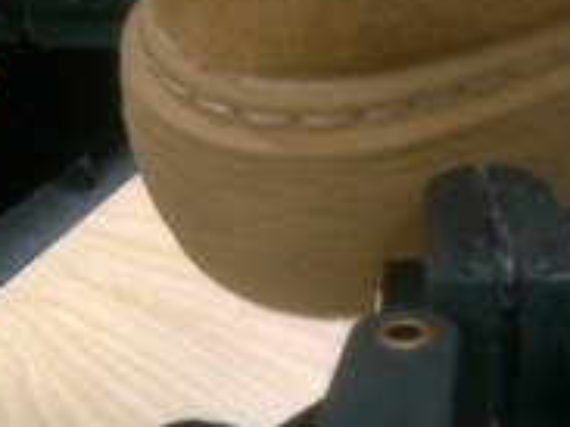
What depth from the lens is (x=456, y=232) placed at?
82 millimetres

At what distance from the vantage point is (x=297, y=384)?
0.32 metres

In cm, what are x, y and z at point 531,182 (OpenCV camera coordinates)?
(3.5, -0.4, 9.2)

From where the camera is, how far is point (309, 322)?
34.4 centimetres

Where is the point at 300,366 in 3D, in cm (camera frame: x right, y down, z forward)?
(0.9, 7.2, 32.9)

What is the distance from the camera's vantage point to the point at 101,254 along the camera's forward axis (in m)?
0.42

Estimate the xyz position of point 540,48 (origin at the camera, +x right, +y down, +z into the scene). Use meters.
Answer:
(0.039, -0.025, 0.098)

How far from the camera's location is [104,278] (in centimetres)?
41.0

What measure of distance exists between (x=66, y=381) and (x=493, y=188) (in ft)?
1.04

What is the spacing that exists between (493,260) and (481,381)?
0.045 feet

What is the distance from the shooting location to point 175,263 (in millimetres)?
400

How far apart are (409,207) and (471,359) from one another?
3.2 centimetres

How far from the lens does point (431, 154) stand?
9.5 cm

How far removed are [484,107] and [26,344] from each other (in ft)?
1.15

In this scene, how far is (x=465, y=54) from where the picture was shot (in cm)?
9.3

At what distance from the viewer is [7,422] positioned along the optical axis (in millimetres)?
363
